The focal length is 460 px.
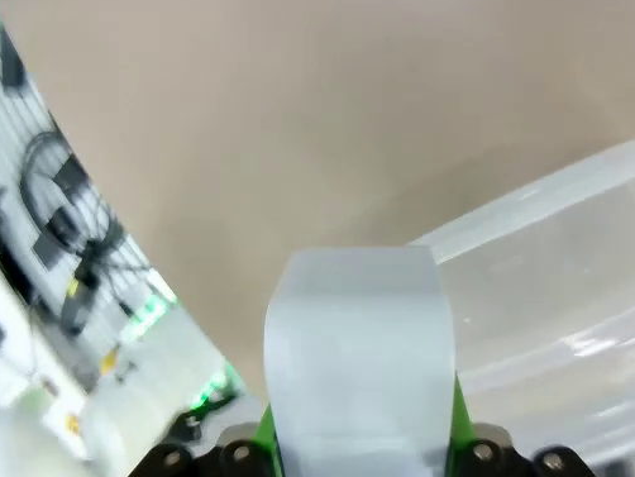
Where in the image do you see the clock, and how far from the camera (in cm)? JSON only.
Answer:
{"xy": [361, 382], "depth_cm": 10.1}

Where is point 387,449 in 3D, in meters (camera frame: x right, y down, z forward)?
(0.017, 0.052, 0.104)

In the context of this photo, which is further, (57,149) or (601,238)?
(57,149)

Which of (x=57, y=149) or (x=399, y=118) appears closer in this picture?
(x=399, y=118)

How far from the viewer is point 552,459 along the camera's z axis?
86 mm

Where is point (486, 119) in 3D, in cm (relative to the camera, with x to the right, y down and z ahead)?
(11.9, -8.6, 30.4)

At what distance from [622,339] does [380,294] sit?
1.124 feet

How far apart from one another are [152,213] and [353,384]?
0.384 m

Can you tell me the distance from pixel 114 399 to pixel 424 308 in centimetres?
55.7

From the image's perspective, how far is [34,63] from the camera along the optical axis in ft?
1.358

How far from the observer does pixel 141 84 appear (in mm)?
381

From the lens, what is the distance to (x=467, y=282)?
0.361 m

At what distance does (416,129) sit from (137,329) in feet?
1.695

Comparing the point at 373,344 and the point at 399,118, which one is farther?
the point at 399,118

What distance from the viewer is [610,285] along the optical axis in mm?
317

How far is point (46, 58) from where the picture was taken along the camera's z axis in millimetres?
406

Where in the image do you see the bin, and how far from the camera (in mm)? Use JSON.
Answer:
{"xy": [595, 294], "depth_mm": 325}

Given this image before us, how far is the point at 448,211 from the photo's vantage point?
34.2 centimetres

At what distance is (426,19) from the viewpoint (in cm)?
28.8
